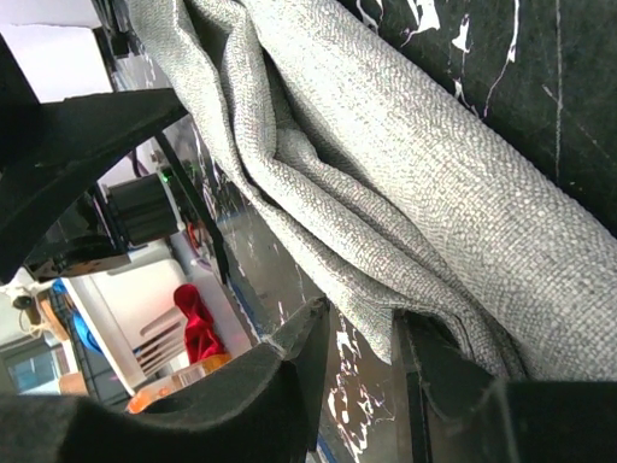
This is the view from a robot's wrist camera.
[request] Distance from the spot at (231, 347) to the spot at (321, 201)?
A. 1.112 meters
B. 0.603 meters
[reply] B
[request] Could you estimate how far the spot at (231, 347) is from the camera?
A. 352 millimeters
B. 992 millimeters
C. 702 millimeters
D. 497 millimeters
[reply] C
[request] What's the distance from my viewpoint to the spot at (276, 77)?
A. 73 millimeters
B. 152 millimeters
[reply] B
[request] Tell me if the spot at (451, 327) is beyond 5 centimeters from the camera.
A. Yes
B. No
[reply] A
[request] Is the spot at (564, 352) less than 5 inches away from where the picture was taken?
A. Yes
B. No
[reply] A
